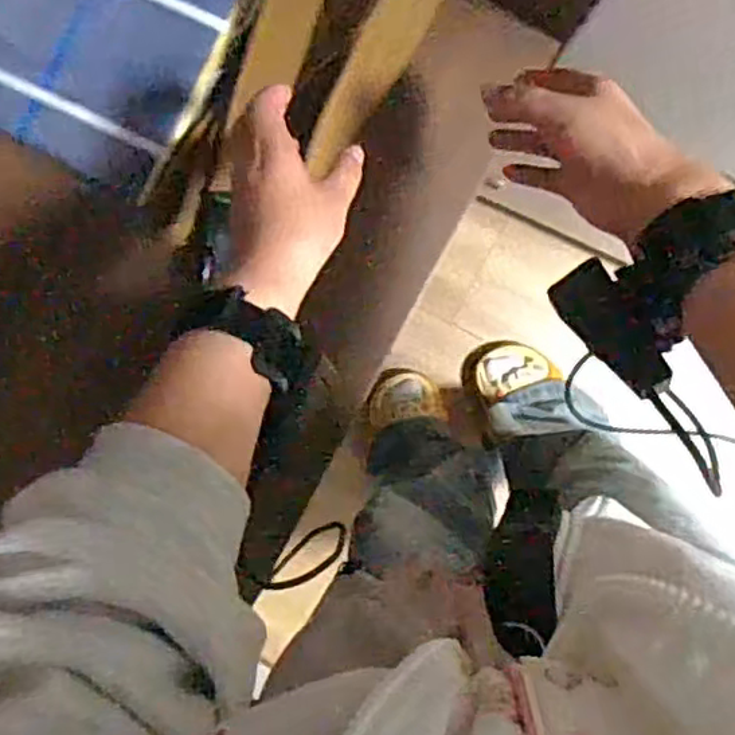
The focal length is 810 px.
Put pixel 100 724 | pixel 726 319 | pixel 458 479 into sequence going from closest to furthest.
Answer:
1. pixel 100 724
2. pixel 726 319
3. pixel 458 479

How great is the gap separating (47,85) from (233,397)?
37.1 centimetres

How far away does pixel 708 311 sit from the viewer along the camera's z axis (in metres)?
0.374

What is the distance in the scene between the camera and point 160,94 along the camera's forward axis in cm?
61.0

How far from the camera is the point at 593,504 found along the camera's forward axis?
1.752 feet

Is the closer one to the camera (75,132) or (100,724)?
(100,724)

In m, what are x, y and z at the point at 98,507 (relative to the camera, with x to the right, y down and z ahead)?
(-0.102, 0.053, 0.299)

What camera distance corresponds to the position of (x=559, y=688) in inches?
8.68

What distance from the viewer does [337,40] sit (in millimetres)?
541

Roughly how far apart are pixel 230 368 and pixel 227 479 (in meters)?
0.059

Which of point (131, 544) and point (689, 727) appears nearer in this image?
point (689, 727)

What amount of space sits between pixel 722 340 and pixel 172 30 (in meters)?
0.467

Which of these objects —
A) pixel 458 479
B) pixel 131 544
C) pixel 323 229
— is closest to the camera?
pixel 131 544

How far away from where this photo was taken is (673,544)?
0.419 meters

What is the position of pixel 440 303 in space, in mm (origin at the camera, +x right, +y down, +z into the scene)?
(109, -101, 1261)

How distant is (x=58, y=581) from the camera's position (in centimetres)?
26.4

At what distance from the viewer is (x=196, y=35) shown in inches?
24.32

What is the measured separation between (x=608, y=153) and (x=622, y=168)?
11 mm

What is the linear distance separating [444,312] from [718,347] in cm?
89.2

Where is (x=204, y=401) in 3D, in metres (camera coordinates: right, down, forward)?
(-0.071, 0.014, 0.348)

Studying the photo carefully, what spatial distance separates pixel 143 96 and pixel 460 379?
2.514 feet

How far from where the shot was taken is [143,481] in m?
0.317

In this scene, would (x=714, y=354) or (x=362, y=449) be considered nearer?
(x=714, y=354)
